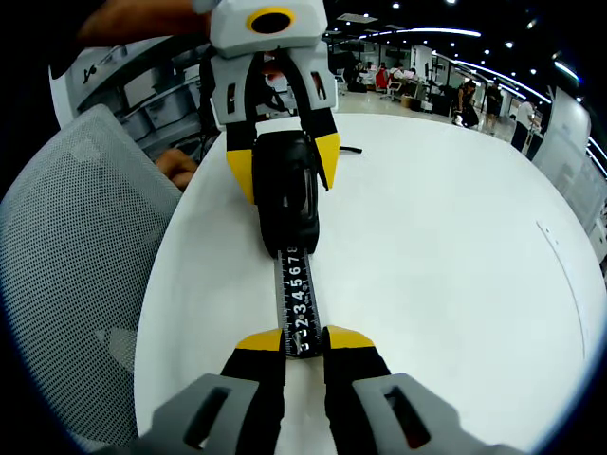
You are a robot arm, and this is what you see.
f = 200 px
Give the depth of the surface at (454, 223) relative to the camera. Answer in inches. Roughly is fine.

7

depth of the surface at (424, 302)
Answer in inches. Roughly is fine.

5

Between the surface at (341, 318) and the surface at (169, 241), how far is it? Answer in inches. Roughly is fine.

8

